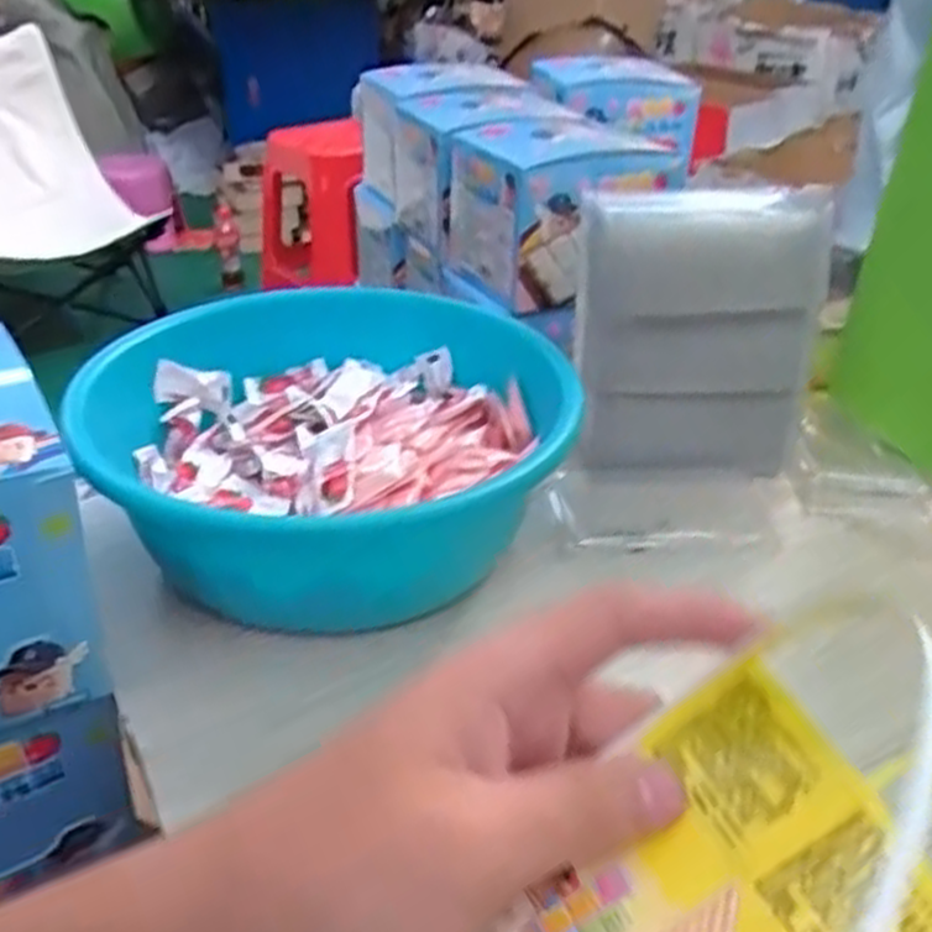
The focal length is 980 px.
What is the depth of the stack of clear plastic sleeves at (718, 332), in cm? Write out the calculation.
Edge pixels: (702, 189), (702, 466)
Physical size: about 17.7 cm
Size in pixels = 466 - 189 = 277 px
Distance = focal length * physical size / size in pixels = 980 * 17.7 / 277 = 62.6 cm
